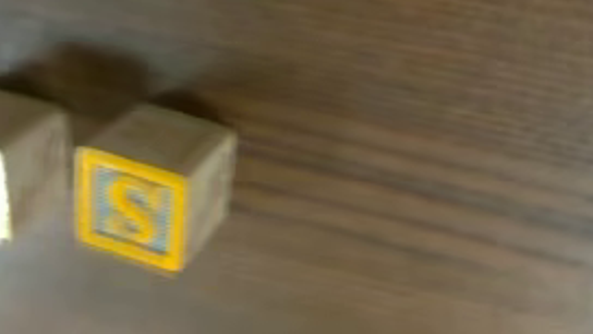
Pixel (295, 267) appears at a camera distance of 8 inches.
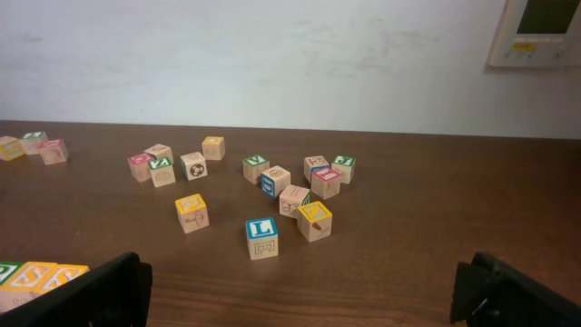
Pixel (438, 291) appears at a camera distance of 11 inches.
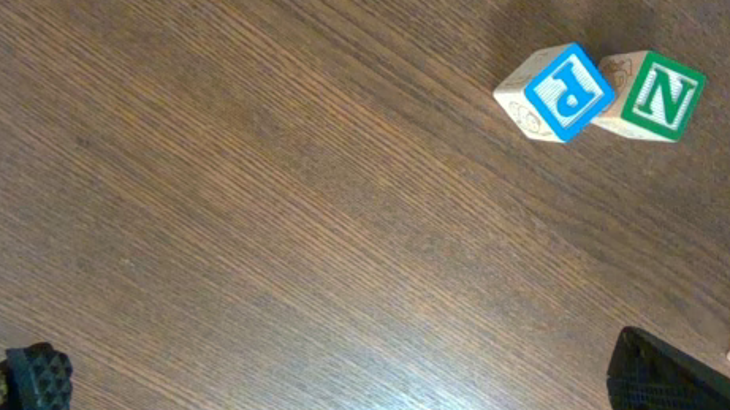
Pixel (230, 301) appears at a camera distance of 9 inches.
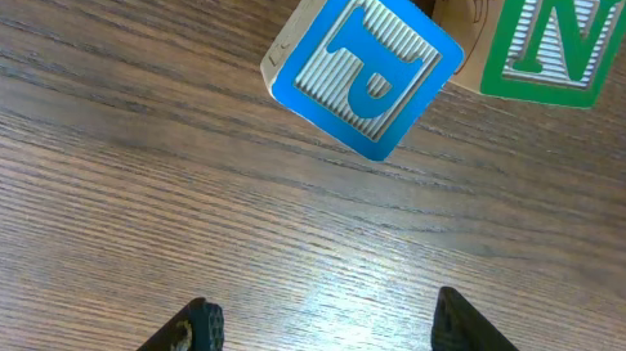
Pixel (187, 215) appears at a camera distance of 5 inches.
